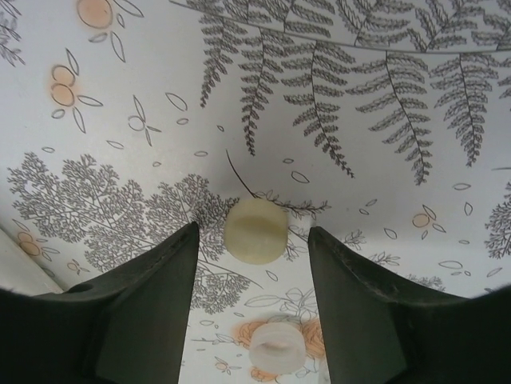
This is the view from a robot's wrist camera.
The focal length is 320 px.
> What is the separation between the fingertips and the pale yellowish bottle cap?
~1.1 cm
